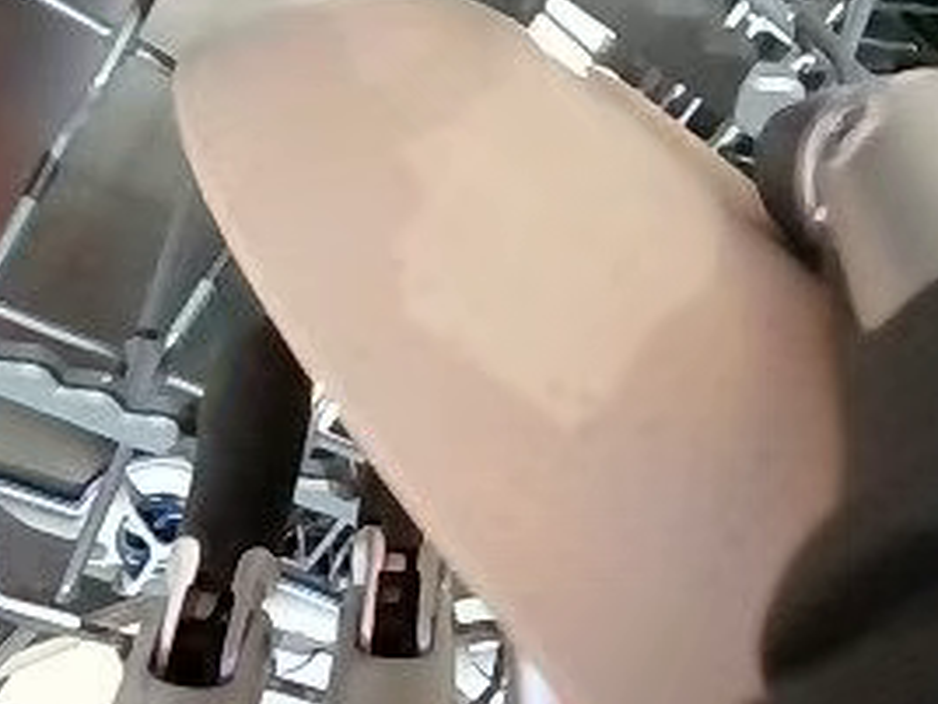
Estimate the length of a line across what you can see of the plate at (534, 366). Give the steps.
Actual size ≈ 4.0 cm
Endpoints: (385, 481), (758, 196)
Size in pixels = √((758 − 385)² + (481 − 196)²) = 469 px
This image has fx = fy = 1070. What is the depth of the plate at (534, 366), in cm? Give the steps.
Distance from the camera = focal length × actual size / size in pixels = 1070 × 4.0 / 469 = 9.1 cm
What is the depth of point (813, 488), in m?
0.07
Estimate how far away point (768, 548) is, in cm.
7.0
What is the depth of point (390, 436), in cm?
8.3
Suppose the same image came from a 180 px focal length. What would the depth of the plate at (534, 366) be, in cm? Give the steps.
Distance from the camera = focal length × actual size / size in pixels = 180 × 4.0 / 469 = 1.5 cm
